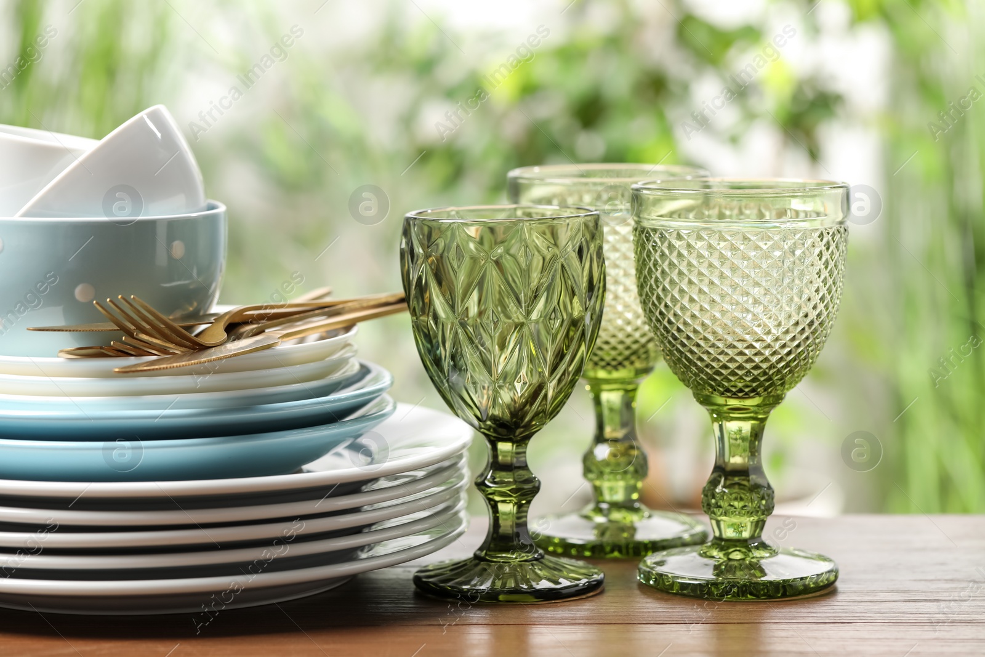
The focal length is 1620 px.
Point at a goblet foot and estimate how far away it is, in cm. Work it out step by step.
Pixel: (739, 571)
Endpoints: (638, 569), (837, 573)
Span in the image = √((837 - 638)² + (573 - 569)²) = 199 px
True span ≈ 8.0 cm
Distance from the camera = focal length × true span / span in the image = 1620 × 8.0 / 199 = 65.1 cm
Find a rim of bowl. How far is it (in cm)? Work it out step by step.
Pixel: (747, 190)
Endpoints: (633, 186), (849, 186)
Span in the image = 849 - 633 = 216 px
True span ≈ 8.7 cm
Distance from the camera = focal length × true span / span in the image = 1620 × 8.7 / 216 = 65.2 cm
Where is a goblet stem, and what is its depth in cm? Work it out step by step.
Pixel: (738, 522)
Endpoints: (736, 400), (738, 599)
Span in the image = √((738 - 736)² + (599 - 400)²) = 199 px
True span ≈ 8.1 cm
Distance from the camera = focal length × true span / span in the image = 1620 × 8.1 / 199 = 65.9 cm
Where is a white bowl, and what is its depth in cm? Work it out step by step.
Pixel: (128, 177)
Endpoints: (18, 212), (193, 154)
Span in the image = √((193 - 18)² + (212 - 154)²) = 184 px
True span ≈ 7.5 cm
Distance from the camera = focal length × true span / span in the image = 1620 × 7.5 / 184 = 66.0 cm
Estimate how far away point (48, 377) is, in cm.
62.5
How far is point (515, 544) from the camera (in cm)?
65.8
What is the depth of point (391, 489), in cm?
63.0
